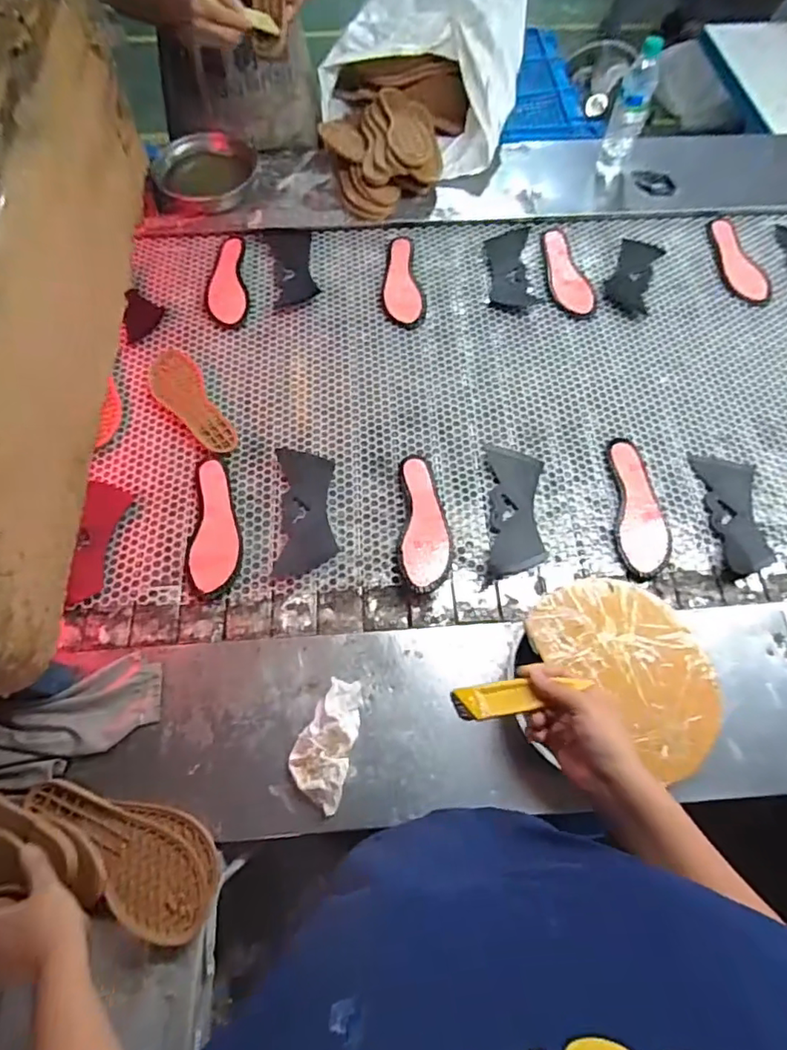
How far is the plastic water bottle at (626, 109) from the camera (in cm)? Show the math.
Edges: (654, 34), (607, 183)
True size ≈ 30.4 cm
Size in the image = sqrt((654 - 607)^2 + (183 - 34)^2) = 156 px
Focal length ≈ 550 px
Depth = focal length * true size / size in the image = 550 * 30.4 / 156 = 107.2 cm
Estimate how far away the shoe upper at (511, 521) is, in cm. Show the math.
Edges: (511, 450), (514, 575)
True size ≈ 19.4 cm
Size in the image = sqrt((514 - 511)^2 + (575 - 450)^2) = 125 px
Depth = focal length * true size / size in the image = 550 * 19.4 / 125 = 85.4 cm
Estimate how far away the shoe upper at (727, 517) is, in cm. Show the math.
Edges: (710, 457), (749, 576)
True size ≈ 19.2 cm
Size in the image = sqrt((749 - 710)^2 + (576 - 457)^2) = 125 px
Depth = focal length * true size / size in the image = 550 * 19.2 / 125 = 84.5 cm
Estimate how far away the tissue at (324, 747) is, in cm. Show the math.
Edges: (358, 681), (322, 813)
True size ≈ 16.7 cm
Size in the image = sqrt((358 - 322)^2 + (813 - 681)^2) = 137 px
Depth = focal length * true size / size in the image = 550 * 16.7 / 137 = 67.0 cm
